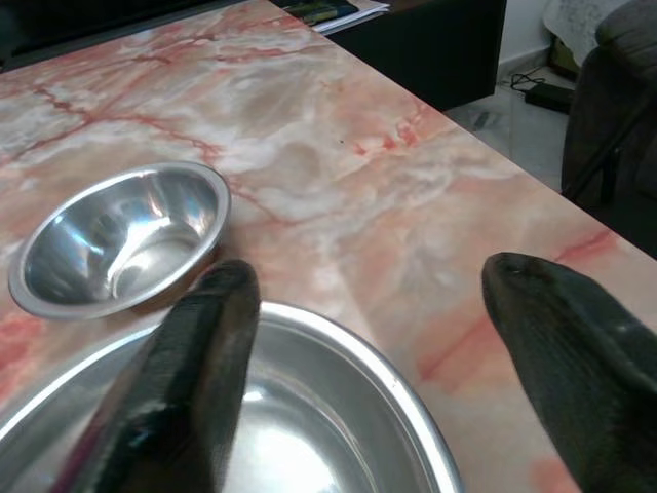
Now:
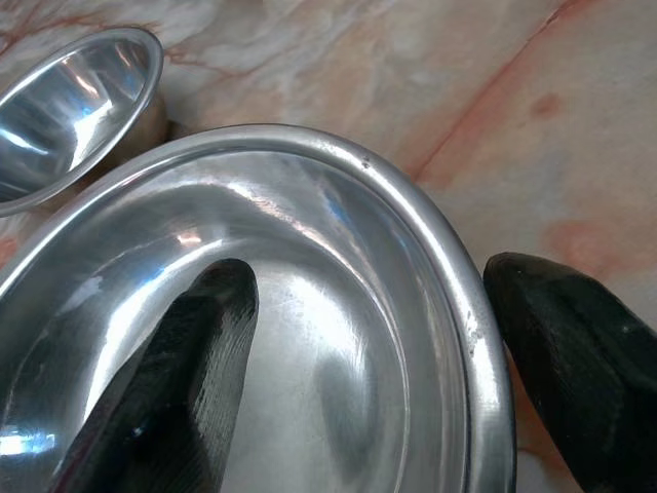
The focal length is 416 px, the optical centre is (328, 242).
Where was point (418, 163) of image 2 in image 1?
[430, 362]
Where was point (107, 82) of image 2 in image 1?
[172, 203]
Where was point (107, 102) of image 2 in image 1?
[166, 217]
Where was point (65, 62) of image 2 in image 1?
[141, 176]
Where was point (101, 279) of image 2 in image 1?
hidden
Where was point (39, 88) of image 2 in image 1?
[113, 194]
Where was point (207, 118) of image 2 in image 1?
[250, 255]
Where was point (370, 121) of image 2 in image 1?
[393, 306]
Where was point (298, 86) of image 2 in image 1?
[336, 251]
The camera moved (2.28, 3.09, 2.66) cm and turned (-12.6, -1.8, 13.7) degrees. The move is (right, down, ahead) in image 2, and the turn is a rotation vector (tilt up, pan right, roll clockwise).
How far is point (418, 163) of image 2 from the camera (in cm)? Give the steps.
Match in image 1: (430, 362)
Lens distortion: small
With the camera's turn undone = (430, 362) rotated by (12.6, 1.8, -13.7) degrees = (455, 241)
Disparity in y = 241 − 163 = 78 px
Pixels from centre = 241 − 242 = -1 px
Depth = (focal length × move down − pixels from centre × move ahead) ÷ disparity = (416 × 3.09 − (-1) × 2.66) ÷ 78 = (1285.44 − (-2.66)) ÷ 78 = 1288.1 ÷ 78 = 16.5 cm
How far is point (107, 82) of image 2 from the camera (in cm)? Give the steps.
Match in image 1: (172, 203)
Lens distortion: small
With the camera's turn undone = (172, 203) rotated by (12.6, 1.8, -13.7) degrees = (165, 148)
Disparity in y = 148 − 82 = 66 px
Pixels from centre = 148 − 242 = -94 px
Depth = (focal length × move down − pixels from centre × move ahead) ÷ disparity = (416 × 3.09 − (-94) × 2.66) ÷ 66 = (1285.44 − (-250.04)) ÷ 66 = 1535.48 ÷ 66 = 23.3 cm
